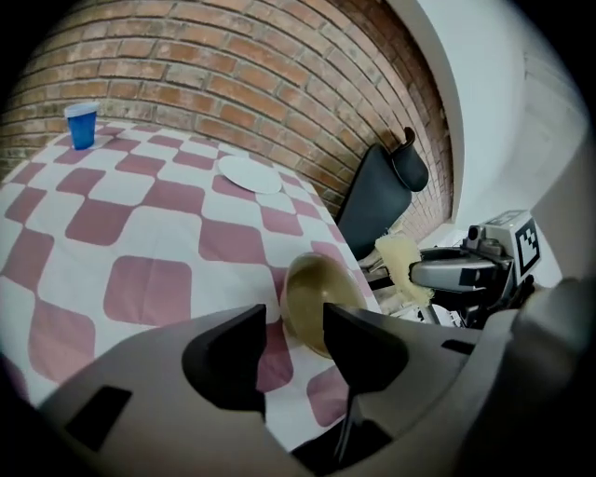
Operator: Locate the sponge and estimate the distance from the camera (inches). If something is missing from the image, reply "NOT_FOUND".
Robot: (402, 261), 5 inches
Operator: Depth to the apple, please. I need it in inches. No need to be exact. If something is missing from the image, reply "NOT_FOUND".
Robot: NOT_FOUND
